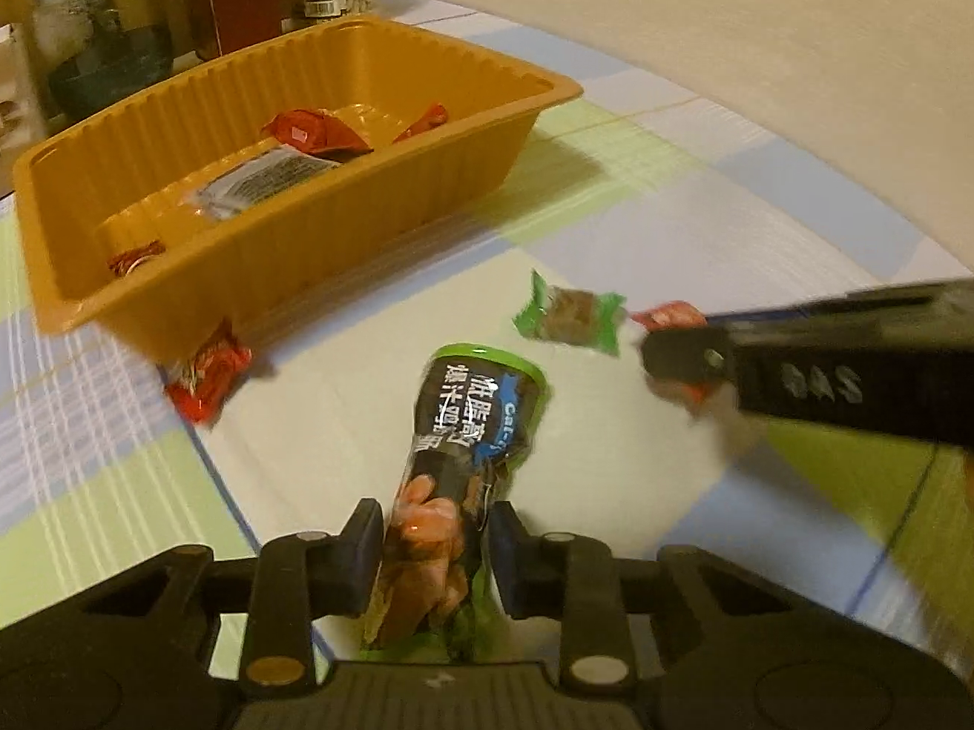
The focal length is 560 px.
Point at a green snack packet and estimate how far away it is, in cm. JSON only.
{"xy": [582, 318], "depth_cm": 21.9}
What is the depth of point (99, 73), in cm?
36.1
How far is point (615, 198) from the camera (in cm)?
29.7
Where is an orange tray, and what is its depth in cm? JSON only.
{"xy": [108, 184], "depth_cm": 29.3}
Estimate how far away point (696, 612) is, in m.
0.070
